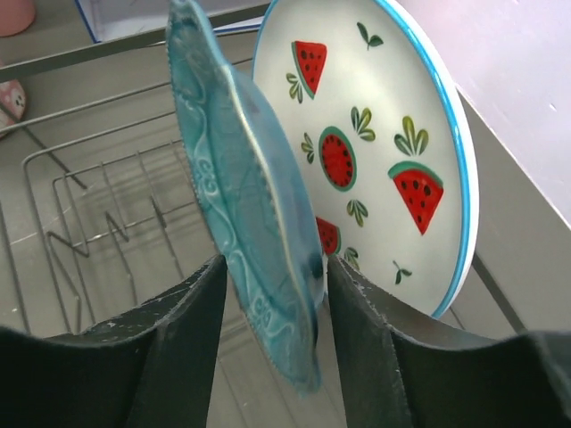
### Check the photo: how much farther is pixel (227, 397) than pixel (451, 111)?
0.131 metres.

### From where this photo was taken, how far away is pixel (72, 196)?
0.301 metres.

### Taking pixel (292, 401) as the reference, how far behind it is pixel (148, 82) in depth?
0.090 metres.

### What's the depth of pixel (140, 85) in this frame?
0.349 metres.

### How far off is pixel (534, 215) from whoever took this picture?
0.344 metres.

